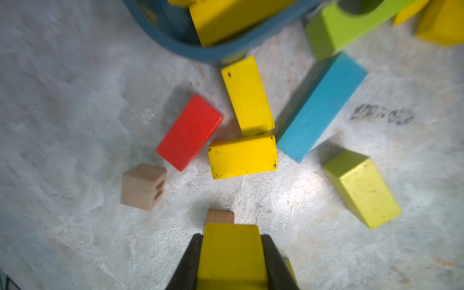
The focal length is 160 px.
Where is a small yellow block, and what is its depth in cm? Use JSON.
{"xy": [249, 155], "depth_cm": 13.7}
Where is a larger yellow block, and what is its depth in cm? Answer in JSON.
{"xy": [221, 18], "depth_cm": 13.0}
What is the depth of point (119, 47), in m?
0.152
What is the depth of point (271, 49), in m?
0.145
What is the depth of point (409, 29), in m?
0.136
